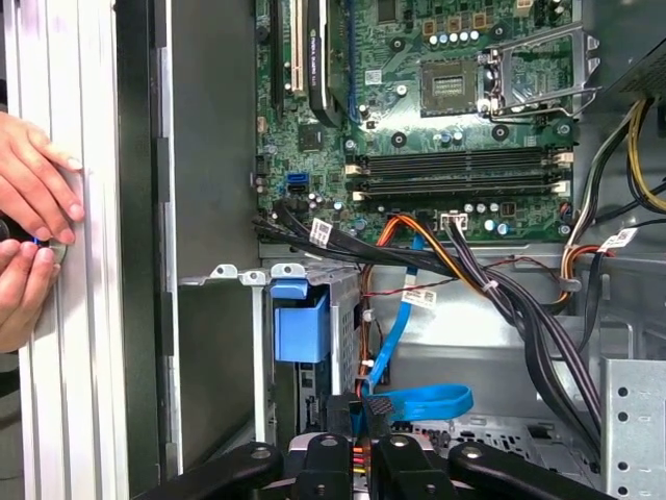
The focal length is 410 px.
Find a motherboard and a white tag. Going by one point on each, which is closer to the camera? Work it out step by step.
Motherboard: pixel (387, 117), depth: about 32.9 cm
White tag: pixel (424, 299), depth: about 28.3 cm
Compare the depths: 28.3 < 32.9
Answer: white tag
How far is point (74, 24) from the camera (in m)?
0.422
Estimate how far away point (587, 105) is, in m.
0.289
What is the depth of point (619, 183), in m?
0.298
